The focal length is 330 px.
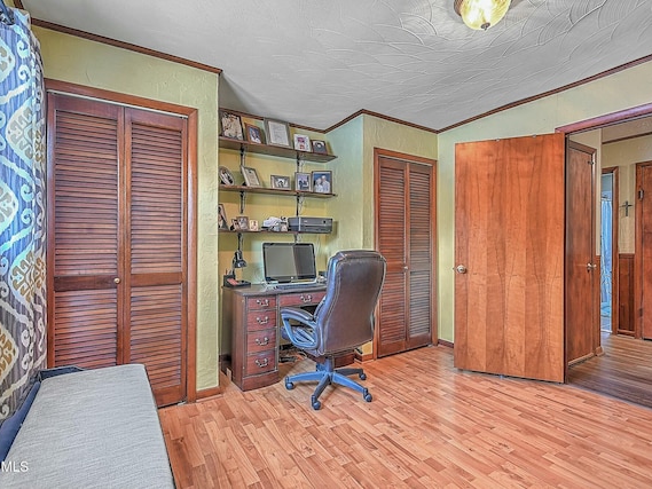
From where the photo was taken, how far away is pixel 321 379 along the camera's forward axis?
262 cm

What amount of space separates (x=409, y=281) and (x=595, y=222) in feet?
6.27

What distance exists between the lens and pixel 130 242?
2.24 metres

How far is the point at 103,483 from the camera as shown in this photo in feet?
2.59

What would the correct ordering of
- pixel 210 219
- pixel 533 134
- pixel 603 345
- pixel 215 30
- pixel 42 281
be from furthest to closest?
pixel 603 345 → pixel 533 134 → pixel 210 219 → pixel 215 30 → pixel 42 281

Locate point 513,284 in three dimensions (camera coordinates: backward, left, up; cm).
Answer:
(-283, -162, -35)

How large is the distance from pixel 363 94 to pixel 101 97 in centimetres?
192

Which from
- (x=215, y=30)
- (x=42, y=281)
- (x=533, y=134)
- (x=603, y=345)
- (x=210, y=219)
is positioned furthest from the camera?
(x=603, y=345)

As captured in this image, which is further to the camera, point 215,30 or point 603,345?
point 603,345

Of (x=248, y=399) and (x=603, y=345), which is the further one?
(x=603, y=345)

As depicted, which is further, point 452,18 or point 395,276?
point 395,276

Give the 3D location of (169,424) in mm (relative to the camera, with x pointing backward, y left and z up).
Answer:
(-2162, 1000, -1150)

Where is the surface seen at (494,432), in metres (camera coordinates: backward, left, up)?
(-2.02, -1.03, -1.15)

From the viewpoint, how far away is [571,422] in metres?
2.11

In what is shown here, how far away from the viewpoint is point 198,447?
1.92m

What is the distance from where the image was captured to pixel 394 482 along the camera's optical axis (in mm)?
1611

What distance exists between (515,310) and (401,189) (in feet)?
5.20

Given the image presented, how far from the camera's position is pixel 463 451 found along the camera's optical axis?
184cm

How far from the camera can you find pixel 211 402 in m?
2.47

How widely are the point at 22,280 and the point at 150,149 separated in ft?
4.02

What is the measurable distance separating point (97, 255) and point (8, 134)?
0.98 metres

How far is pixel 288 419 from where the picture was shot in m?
2.21

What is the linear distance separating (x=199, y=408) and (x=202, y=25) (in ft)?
8.11
